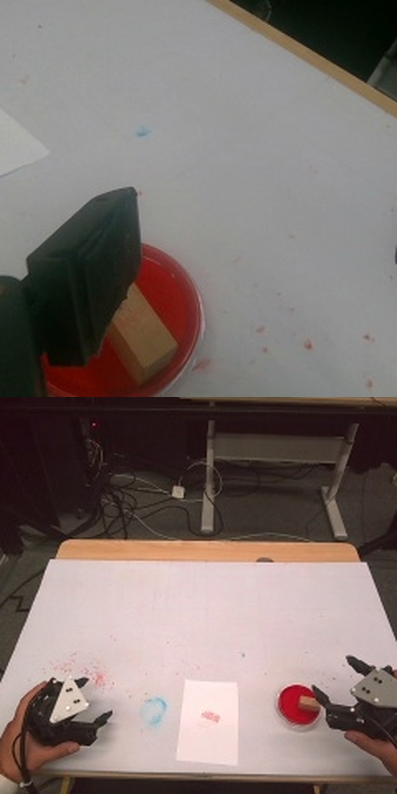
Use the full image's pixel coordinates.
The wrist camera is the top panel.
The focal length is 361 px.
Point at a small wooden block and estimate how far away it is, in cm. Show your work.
Location: (142, 336)
Edges: (116, 349), (159, 318)
Size in the image = √((159 − 116)² + (349 − 318)²) = 53 px
Real size ≈ 2.1 cm
Distance = focal length × real size ÷ size in the image = 361 × 2.1 ÷ 53 = 14.3 cm
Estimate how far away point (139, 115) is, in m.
0.278
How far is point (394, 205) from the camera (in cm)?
30.2
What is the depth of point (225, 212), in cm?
23.7
